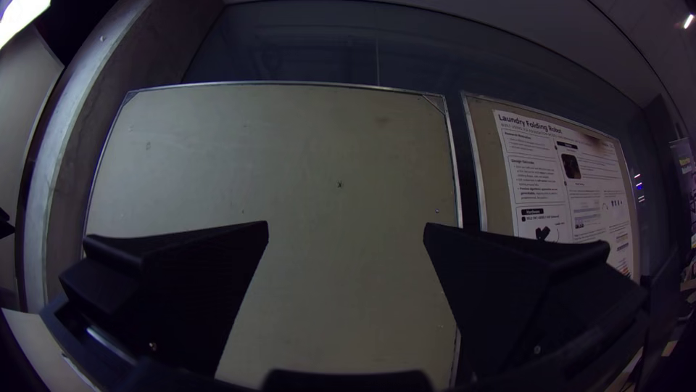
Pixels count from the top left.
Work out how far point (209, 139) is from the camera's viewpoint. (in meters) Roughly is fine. ~0.80 m
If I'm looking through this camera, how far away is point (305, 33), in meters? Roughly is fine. ~1.64 m
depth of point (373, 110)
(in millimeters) ~866 mm
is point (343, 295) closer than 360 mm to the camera no
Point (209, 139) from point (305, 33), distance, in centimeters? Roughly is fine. ~124 cm
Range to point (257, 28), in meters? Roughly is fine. ~1.68 m
